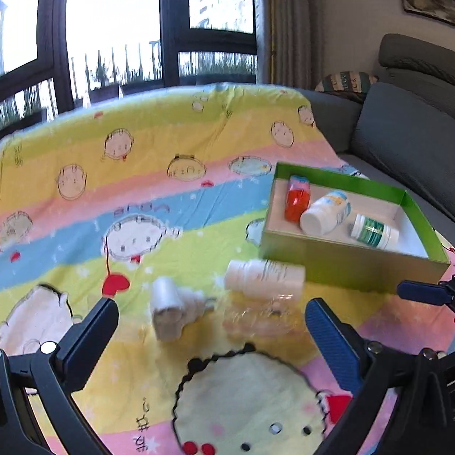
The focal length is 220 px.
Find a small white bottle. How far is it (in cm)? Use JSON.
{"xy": [259, 278], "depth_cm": 22.4}
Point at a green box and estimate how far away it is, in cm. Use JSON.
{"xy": [352, 266], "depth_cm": 22.2}
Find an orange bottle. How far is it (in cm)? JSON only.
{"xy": [299, 187], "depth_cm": 33.9}
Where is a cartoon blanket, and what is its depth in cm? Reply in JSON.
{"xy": [117, 195], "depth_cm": 44.1}
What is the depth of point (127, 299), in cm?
25.3
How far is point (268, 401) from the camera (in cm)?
15.6
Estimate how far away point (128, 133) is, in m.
0.470
